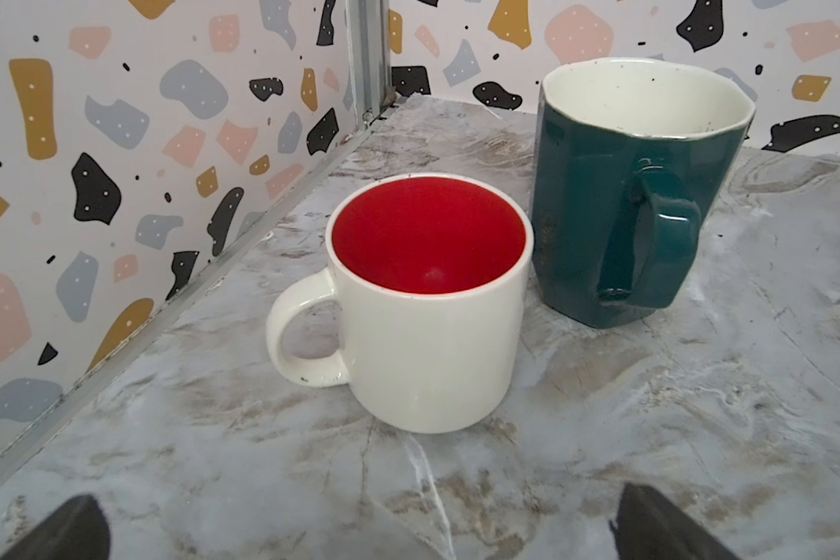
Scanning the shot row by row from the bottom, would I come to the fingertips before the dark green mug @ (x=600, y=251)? Yes.
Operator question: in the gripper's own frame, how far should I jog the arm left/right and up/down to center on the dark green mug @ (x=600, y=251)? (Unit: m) Right: 0.106 meters; down: 0.025 meters.
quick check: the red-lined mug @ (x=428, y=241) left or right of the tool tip Right.
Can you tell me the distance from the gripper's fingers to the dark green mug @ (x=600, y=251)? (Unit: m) About 0.177 meters.
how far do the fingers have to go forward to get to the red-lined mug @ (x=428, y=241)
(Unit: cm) About 16.1 centimeters.
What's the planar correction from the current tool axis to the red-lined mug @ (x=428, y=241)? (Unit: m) Right: 0.031 meters; down: 0.032 meters.
